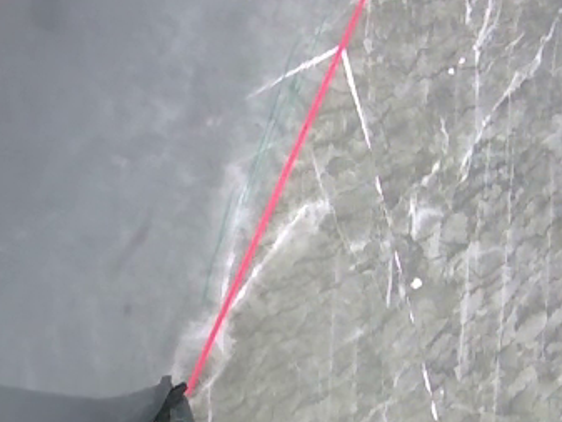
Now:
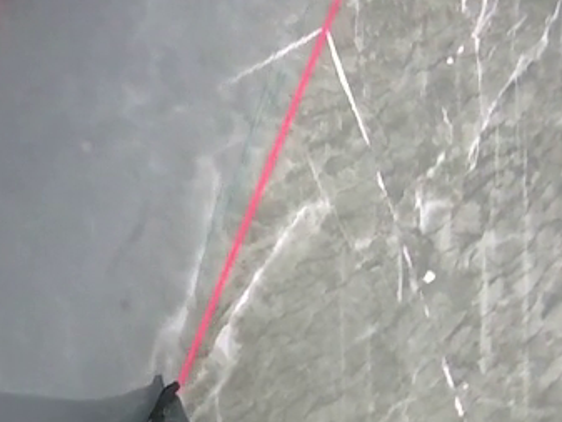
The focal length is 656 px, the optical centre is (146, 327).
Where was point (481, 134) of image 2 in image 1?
[474, 146]
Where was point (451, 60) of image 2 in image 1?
[452, 71]
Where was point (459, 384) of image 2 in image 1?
[436, 389]
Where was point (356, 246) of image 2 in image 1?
[351, 248]
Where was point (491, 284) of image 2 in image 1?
[472, 294]
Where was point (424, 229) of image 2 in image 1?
[415, 236]
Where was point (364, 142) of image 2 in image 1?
[366, 145]
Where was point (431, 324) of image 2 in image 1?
[414, 329]
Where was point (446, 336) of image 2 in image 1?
[427, 342]
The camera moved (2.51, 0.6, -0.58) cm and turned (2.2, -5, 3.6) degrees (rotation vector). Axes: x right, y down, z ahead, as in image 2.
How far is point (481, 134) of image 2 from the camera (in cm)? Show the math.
Same point in image 1: (474, 146)
Lens distortion: small
Without the rotation = (474, 146) rotated by (-2.2, 5, -3.6) degrees = (533, 142)
Parallax in x = 533 - 481 = 52 px
Pixels from centre = 533 - 146 = 387 px
Depth = (focal length * move right - pixels from centre * move ahead) / parallax = (656 * 2.51 - 387 * (-0.58)) / 52 = (1646.56 - (-224.46)) / 52 = 1871.02 / 52 = 36.0 cm
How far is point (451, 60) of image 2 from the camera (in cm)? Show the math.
Same point in image 1: (452, 71)
Lens distortion: small
Without the rotation = (452, 71) rotated by (-2.2, 5, -3.6) degrees = (503, 68)
Parallax in x = 503 - 451 = 52 px
Pixels from centre = 503 - 146 = 357 px
Depth = (focal length * move right - pixels from centre * move ahead) / parallax = (656 * 2.51 - 357 * (-0.58)) / 52 = (1646.56 - (-207.06)) / 52 = 1853.62 / 52 = 35.6 cm
